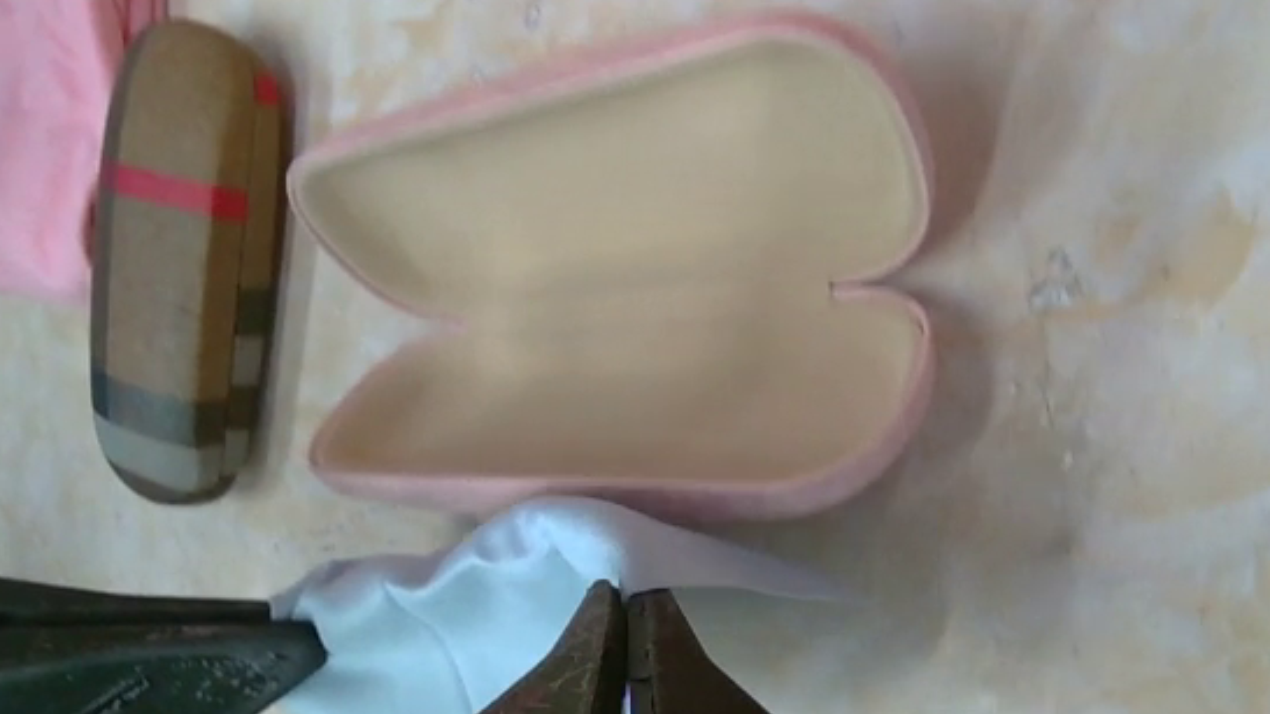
Query: Need the brown plaid case at pixel (196, 129)'s length. Use a full sentence.
Result: In real life, the brown plaid case at pixel (196, 129) is about 153mm long.
Query: Would you mind estimating how wide the brown plaid case at pixel (196, 129) is? Use a full sentence.
Result: The real width of the brown plaid case at pixel (196, 129) is roughly 59mm.
Query: Measure the straight-line distance from the brown plaid case at pixel (196, 129) to the pink case at pixel (645, 233). Reply in plain English.
Result: Straight-line distance, the brown plaid case at pixel (196, 129) to the pink case at pixel (645, 233): 157mm.
